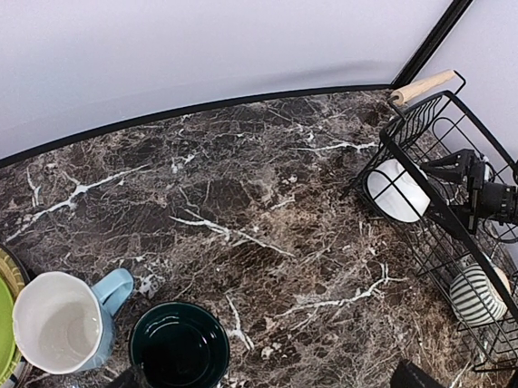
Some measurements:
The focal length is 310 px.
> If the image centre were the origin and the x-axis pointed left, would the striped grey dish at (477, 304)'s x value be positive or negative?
negative
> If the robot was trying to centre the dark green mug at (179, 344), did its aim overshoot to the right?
yes
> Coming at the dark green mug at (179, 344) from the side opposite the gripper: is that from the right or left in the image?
left
